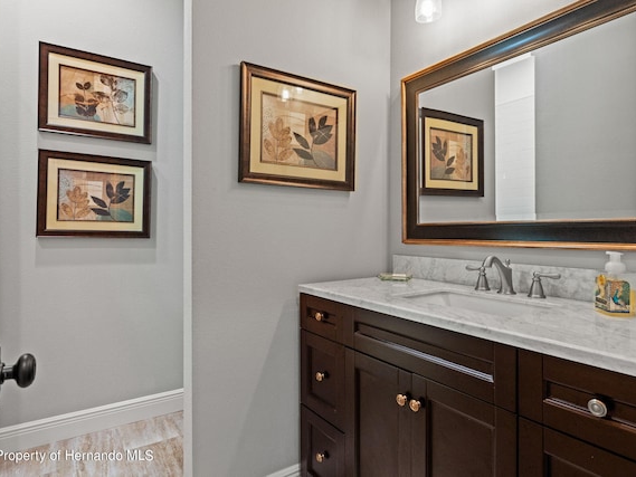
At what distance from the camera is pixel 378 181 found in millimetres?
2114

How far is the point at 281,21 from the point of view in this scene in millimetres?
1765

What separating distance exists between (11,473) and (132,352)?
0.77 metres

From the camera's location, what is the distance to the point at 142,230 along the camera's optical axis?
2347 mm

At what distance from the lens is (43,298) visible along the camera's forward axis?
205 centimetres

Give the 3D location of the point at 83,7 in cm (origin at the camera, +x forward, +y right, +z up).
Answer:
(215, -139, 137)

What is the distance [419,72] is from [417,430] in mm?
1674

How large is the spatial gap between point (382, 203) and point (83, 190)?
1760mm

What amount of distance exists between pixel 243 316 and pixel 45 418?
142cm

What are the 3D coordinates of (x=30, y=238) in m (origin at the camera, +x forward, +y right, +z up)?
(2.02, -1.61, 0.00)

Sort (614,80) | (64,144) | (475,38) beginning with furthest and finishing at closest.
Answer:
(64,144) → (475,38) → (614,80)

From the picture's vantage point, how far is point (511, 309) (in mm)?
1397

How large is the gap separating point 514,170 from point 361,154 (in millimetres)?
767

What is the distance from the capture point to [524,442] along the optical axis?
36.0 inches

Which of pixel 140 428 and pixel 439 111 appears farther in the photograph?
pixel 140 428

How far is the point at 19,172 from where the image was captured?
1.98 meters

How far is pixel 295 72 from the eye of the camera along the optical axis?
5.93 ft

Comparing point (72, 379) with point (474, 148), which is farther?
point (72, 379)

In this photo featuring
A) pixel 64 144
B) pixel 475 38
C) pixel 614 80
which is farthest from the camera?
pixel 64 144

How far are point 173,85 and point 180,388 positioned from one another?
2052 millimetres

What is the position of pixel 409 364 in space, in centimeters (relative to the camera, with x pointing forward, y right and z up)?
(122, 30, -41)

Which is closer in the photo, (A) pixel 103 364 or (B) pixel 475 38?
(B) pixel 475 38

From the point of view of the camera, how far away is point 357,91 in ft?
6.61
